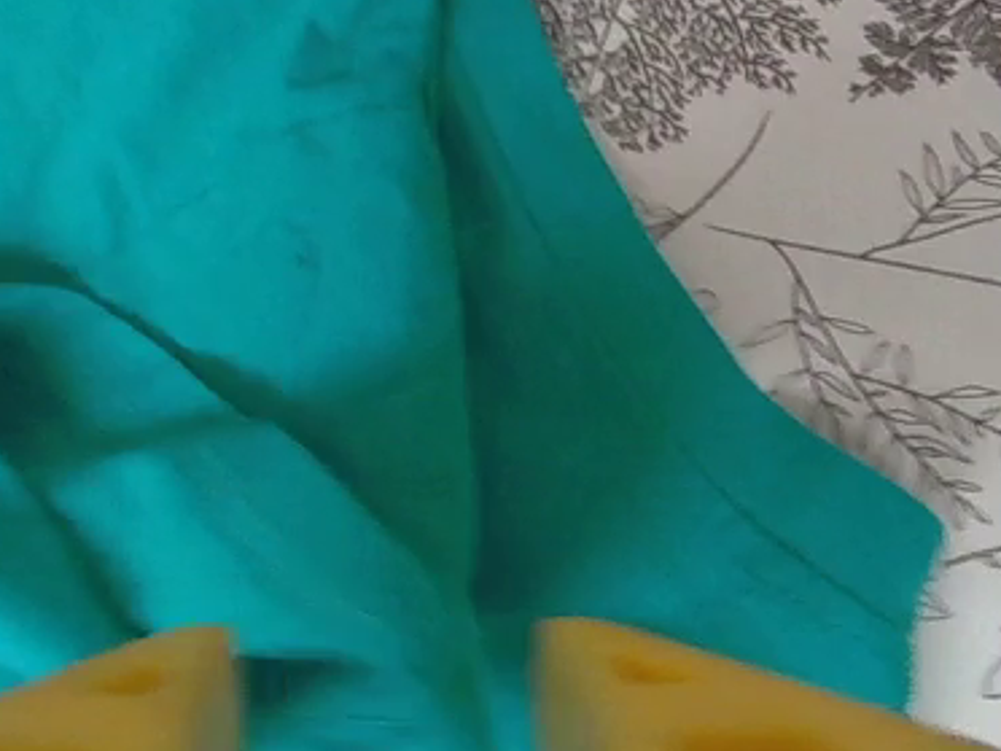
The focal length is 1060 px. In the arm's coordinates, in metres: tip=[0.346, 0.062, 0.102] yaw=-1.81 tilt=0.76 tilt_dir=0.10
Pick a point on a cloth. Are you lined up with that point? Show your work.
Cloth: at (149, 251)
Spot straight below the gripper: (529, 621)
Offset right in the image: about -0.064 m
Offset up in the image: about 0.065 m
Image right, in the arm's axes = (cos(yaw), sin(yaw)) = (cos(-1.81), sin(-1.81)) = (-0.237, -0.972)
Image up, in the arm's axes = (-sin(yaw), cos(yaw)) = (0.972, -0.237)
Move = offset right * image right + offset up * image up = -0.064 * (-0.237, -0.972) + 0.065 * (0.972, -0.237) = (0.078, 0.047) m
New position = tip + move = (0.346, 0.062) + (0.078, 0.047) = (0.424, 0.109) m
Distance to move = sqrt(0.078^2 + 0.047^2) = 0.091 m
Lined up (within 0.02 m)? 0.091 >= 0.02, so no
